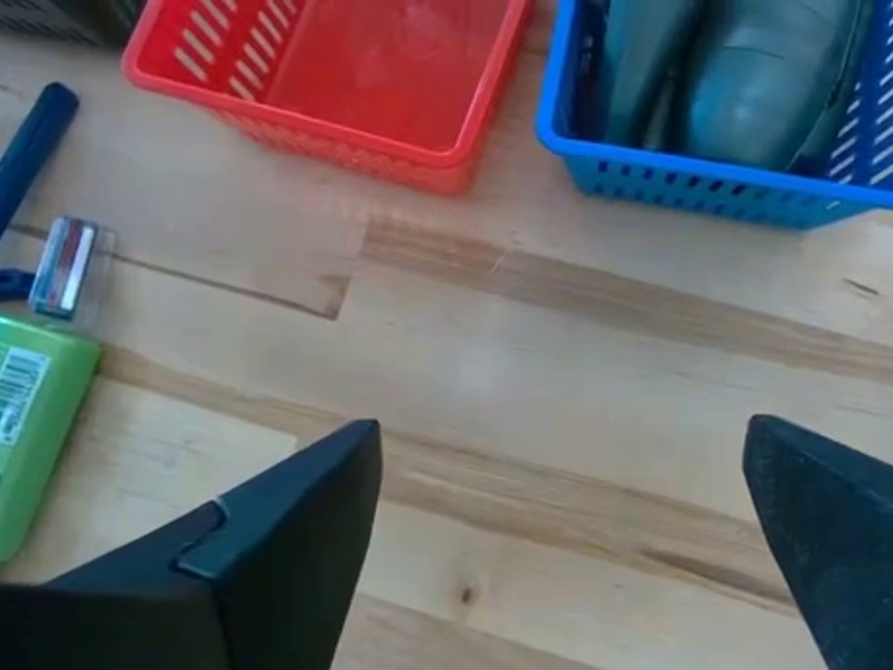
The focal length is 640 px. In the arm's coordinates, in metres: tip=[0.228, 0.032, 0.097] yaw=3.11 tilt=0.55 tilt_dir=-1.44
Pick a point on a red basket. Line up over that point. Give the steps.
Red basket: at (355, 80)
Where the gripper would land: (581, 460)
Error right in the picture ~ -0.088 m
Error up in the picture ~ 0.147 m
Picture right, in the arm's axes = (cos(yaw), sin(yaw)) = (cos(3.11), sin(3.11)) = (-1.000, 0.032)
Picture up, in the arm's axes = (-sin(yaw), cos(yaw)) = (-0.032, -1.000)
Move = error right * picture right + error up * picture up = -0.088 * (-1.000, 0.032) + 0.147 * (-0.032, -1.000) = (0.083, -0.150) m
Target = tip + move = (0.228, 0.032) + (0.083, -0.150) = (0.311, -0.118) m
Distance to move = sqrt(0.083**2 + (-0.150)**2) = 0.171 m
Lined up already (within 0.02 m)? 0.171 >= 0.02, so no
